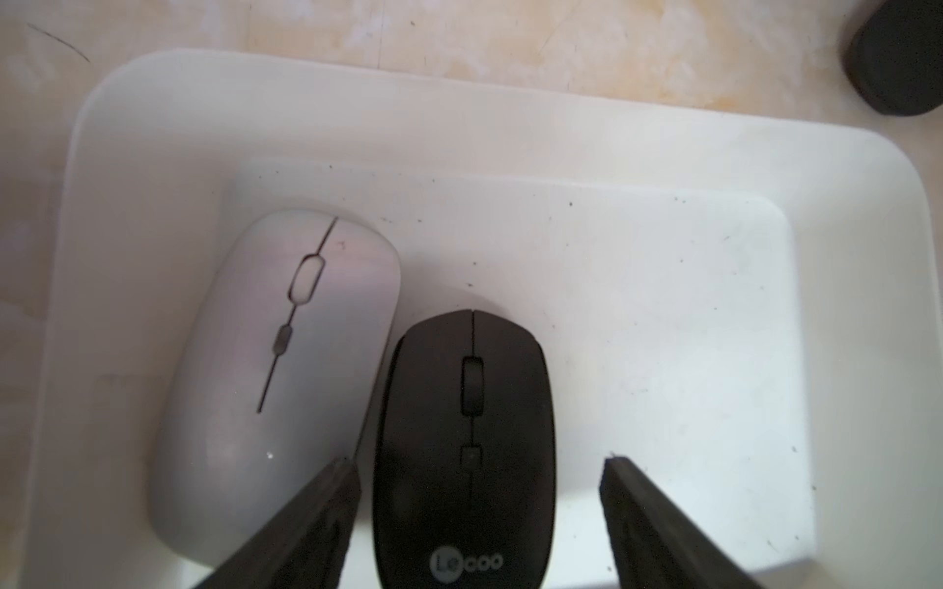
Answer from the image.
I need the approach-axis distance from the fingertips to the storage box located at (x=662, y=307).
A. 0.7 inches
B. 4.7 inches
C. 1.3 inches
D. 2.5 inches
D
How far is the black mouse located at (x=465, y=448) from the end of the gripper fingers?
0.3 inches.
In the wrist camera image, what side-to-side and up-down translation aligns the tool tip with the storage box located at (x=662, y=307)?
A. 3.2 inches left / 0.7 inches up
B. 3.2 inches right / 0.7 inches up
B
